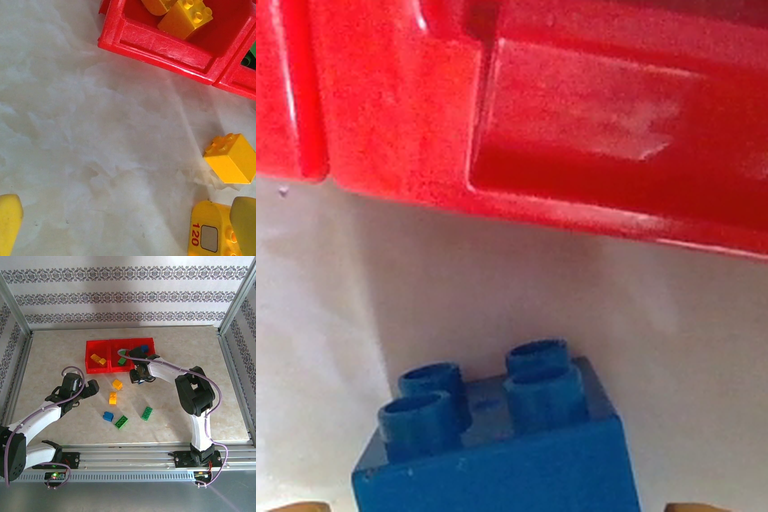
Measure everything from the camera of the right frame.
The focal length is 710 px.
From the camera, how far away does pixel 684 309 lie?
111 mm

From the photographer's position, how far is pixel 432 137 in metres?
0.068

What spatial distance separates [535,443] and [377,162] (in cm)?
3.6

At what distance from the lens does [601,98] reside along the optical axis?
0.214 feet

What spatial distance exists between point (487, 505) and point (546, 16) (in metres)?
0.053

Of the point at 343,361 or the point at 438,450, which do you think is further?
the point at 343,361

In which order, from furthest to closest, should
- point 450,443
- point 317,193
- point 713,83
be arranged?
point 317,193
point 450,443
point 713,83

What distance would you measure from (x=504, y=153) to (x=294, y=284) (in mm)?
53

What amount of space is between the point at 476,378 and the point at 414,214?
0.027m

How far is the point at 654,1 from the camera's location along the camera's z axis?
0.103m

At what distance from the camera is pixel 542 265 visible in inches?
4.32

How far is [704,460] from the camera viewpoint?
113 millimetres

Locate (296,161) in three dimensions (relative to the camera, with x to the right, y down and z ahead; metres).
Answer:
(-0.023, -0.010, 0.075)

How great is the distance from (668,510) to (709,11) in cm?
7.0

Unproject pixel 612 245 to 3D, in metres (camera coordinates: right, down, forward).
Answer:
(0.015, -0.002, 0.110)

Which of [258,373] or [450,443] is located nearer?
[450,443]

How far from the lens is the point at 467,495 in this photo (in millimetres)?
80

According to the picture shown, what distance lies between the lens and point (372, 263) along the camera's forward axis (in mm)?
109

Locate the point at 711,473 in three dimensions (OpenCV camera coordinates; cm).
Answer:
(3.2, 3.5, 11.3)

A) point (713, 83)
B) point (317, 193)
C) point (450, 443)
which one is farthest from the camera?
point (317, 193)

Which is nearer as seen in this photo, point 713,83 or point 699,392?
point 713,83

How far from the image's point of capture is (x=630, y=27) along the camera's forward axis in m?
0.061

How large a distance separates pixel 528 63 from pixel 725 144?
0.068 ft
